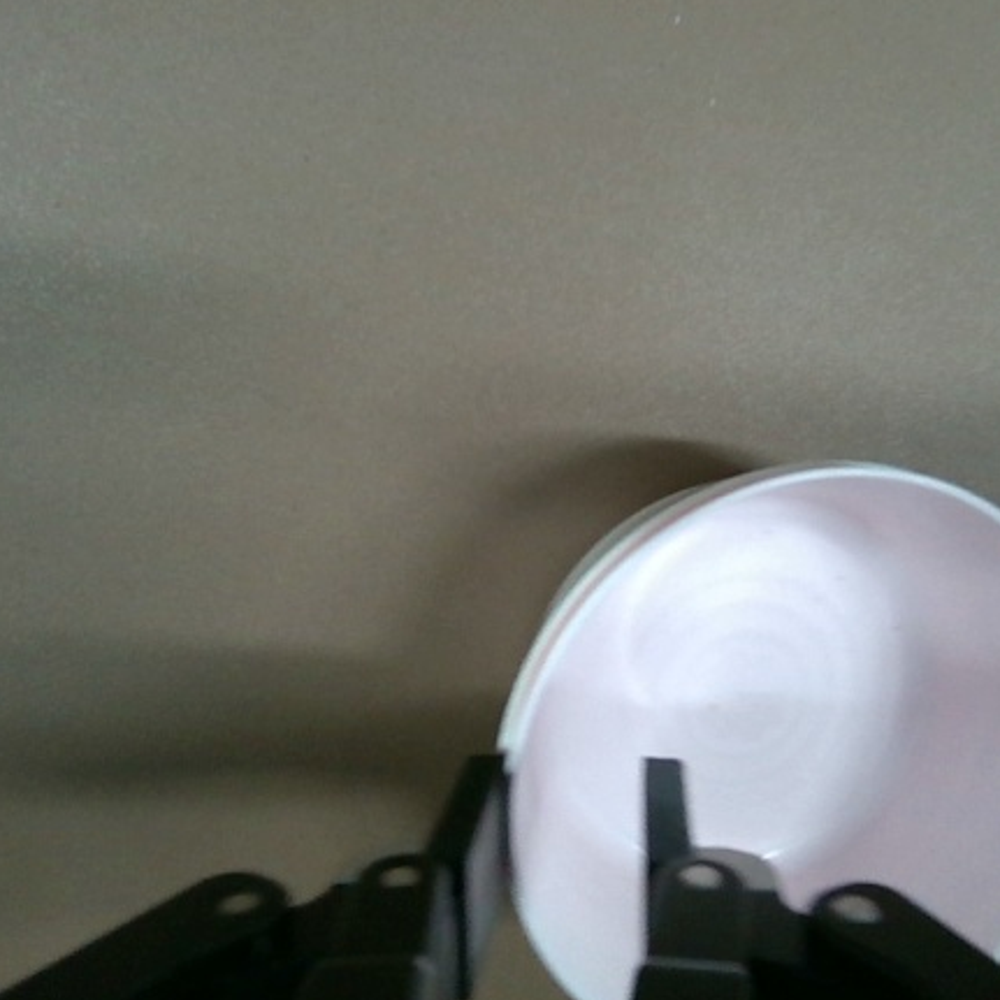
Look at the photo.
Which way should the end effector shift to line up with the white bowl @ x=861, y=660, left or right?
The answer is right.
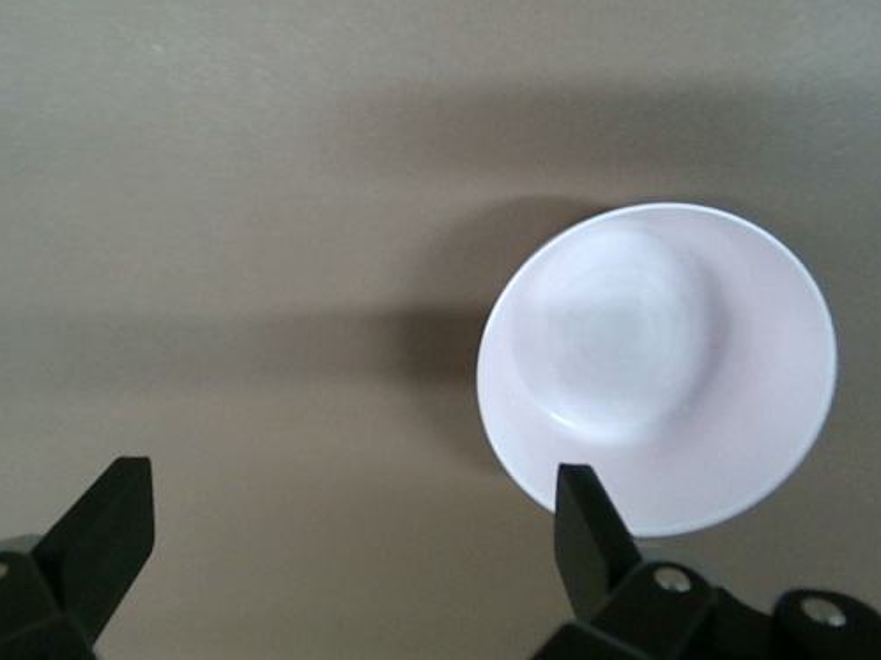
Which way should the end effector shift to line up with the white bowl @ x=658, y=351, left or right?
The answer is right.
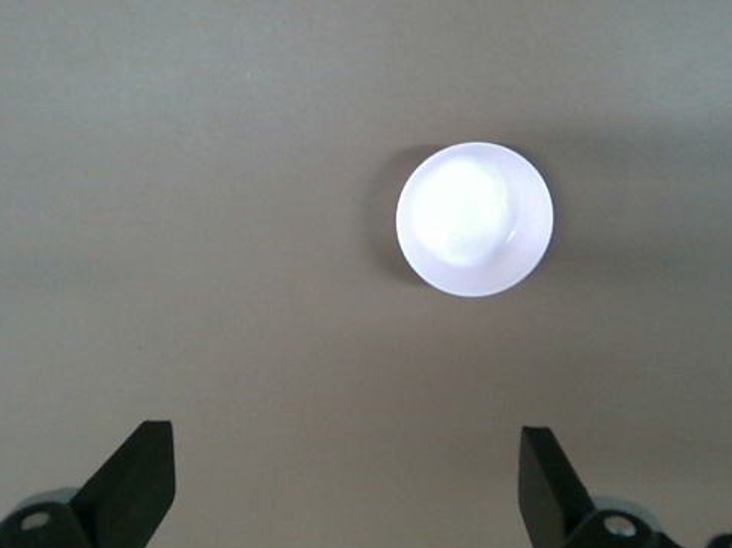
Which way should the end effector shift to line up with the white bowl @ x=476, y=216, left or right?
The answer is right.
